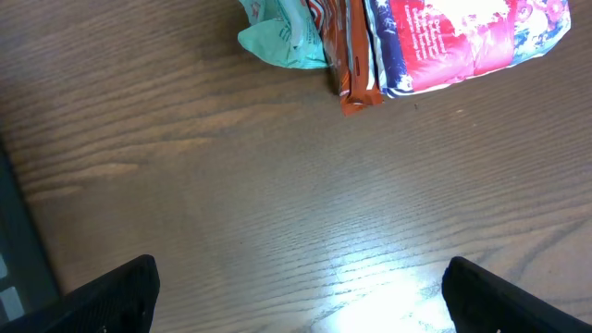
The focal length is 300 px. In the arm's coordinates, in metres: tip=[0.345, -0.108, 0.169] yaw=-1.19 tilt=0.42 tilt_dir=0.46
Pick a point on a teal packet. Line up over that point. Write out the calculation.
Teal packet: pixel (280, 38)
Going straight down, the gripper lands at: (303, 197)
Offset right in the picture ≈ -0.019 m
Offset up in the picture ≈ 0.125 m
Picture right, in the arm's axes = (cos(yaw), sin(yaw)) = (cos(-1.19), sin(-1.19)) = (0.372, -0.928)
Picture up, in the arm's axes = (-sin(yaw), cos(yaw)) = (0.928, 0.372)
Move = offset right × picture right + offset up × picture up = -0.019 × (0.372, -0.928) + 0.125 × (0.928, 0.372) = (0.109, 0.064) m
New position = tip + move = (0.345, -0.108) + (0.109, 0.064) = (0.454, -0.044) m
Distance to move = √(0.109² + 0.064²) = 0.126 m
Lined up already (within 0.02 m)? 0.126 ≥ 0.02, so no
